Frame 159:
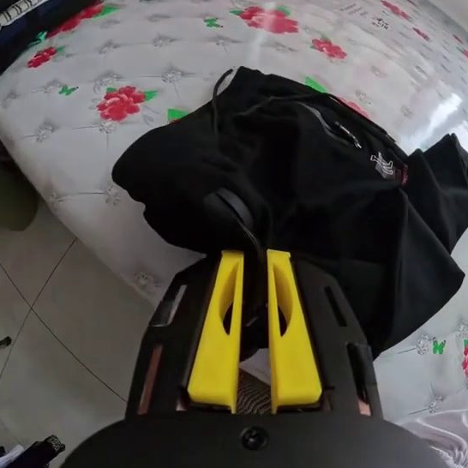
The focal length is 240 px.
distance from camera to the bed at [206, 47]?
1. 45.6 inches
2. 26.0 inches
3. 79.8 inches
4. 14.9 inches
4.
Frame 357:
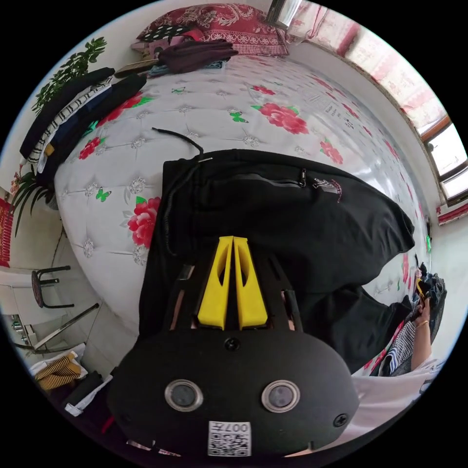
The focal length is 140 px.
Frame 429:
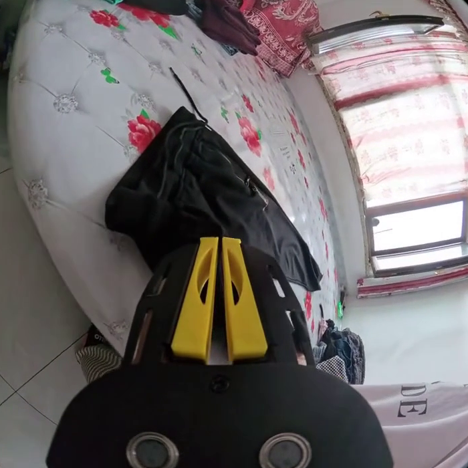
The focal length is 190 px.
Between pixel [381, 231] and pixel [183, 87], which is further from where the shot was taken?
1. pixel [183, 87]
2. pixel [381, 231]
2.
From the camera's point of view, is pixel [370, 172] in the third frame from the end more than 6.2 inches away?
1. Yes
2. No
1.
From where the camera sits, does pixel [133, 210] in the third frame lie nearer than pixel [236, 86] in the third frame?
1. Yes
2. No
1.
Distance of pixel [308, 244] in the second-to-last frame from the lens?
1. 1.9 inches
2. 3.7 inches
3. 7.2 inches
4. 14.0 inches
3.
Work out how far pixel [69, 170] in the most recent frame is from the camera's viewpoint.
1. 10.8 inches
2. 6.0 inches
2.
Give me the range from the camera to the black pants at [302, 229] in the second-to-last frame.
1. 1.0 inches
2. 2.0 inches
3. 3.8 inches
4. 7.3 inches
4.
